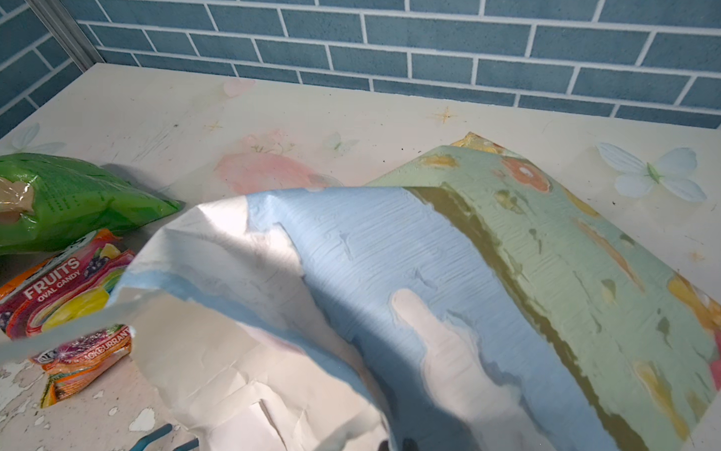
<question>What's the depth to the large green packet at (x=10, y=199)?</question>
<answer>~32 centimetres</answer>
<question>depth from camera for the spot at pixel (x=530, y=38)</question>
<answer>~40 centimetres</answer>
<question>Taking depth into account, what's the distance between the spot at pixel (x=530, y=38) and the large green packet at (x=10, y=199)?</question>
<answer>~54 centimetres</answer>
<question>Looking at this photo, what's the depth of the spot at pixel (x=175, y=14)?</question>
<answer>~58 centimetres</answer>
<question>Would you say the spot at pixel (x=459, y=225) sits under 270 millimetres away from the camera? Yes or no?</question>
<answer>yes</answer>
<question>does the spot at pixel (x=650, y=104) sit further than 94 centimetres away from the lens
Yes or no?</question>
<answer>no</answer>
